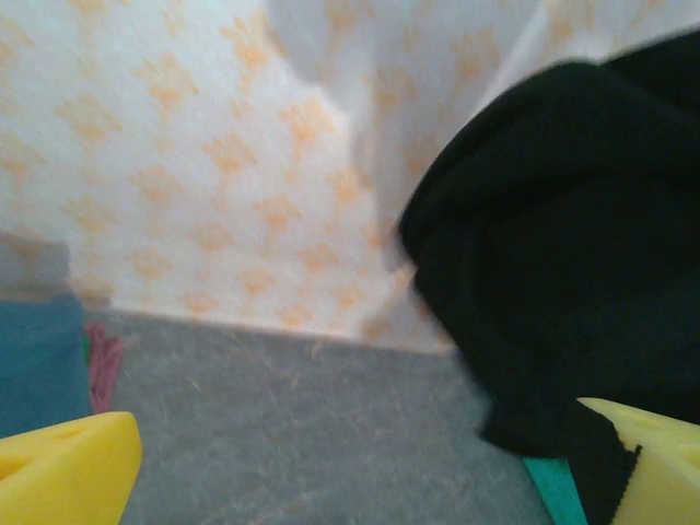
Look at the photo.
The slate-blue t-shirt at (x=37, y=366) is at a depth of 44cm.
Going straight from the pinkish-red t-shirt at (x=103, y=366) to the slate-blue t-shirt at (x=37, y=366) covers 10cm.
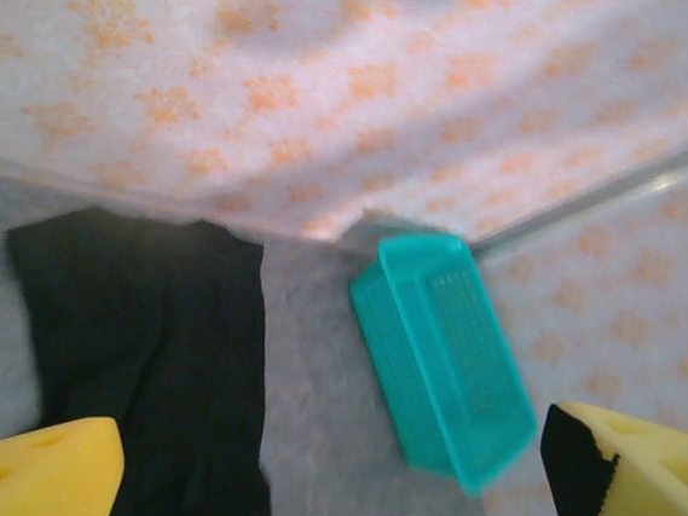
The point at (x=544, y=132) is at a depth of 57cm.
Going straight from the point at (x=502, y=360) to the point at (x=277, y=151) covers 52cm.
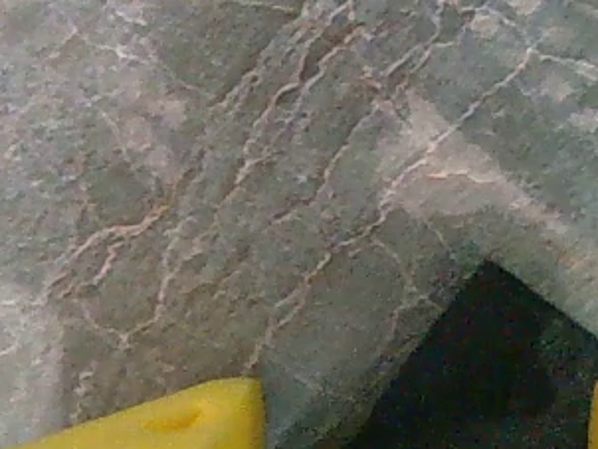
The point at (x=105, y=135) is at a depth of 9cm.
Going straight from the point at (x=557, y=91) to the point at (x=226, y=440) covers 5cm.
